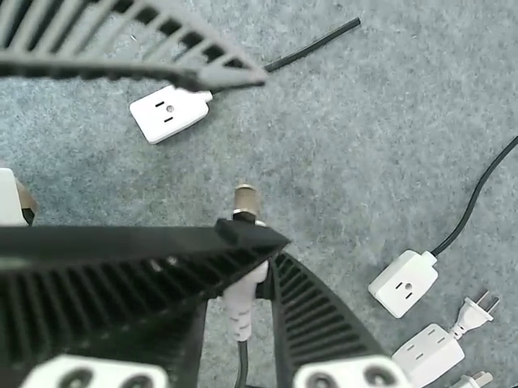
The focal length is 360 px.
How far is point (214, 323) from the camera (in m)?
0.286
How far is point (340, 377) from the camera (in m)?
0.070
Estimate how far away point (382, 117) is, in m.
0.300
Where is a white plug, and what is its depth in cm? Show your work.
Position in the image: (170, 109)
Edges: (163, 88), (183, 128)
Apparent size = sqrt((183 - 163)^2 + (128 - 88)^2) = 45 px
Real size ≈ 3.1 cm
Distance = focal length * real size / apparent size = 360 * 3.1 / 45 = 24.8 cm
